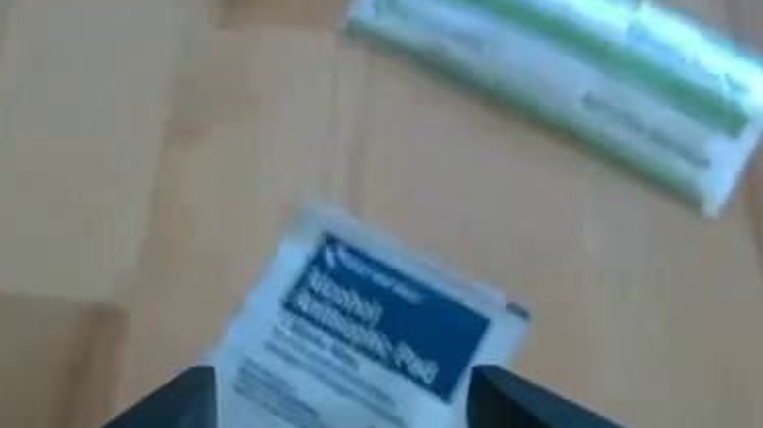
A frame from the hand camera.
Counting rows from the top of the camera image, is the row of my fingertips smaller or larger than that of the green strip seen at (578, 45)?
larger
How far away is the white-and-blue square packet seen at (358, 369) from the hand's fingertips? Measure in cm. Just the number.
1.3
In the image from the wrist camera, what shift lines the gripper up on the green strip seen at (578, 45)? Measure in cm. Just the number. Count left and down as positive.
(-5.2, -5.3)
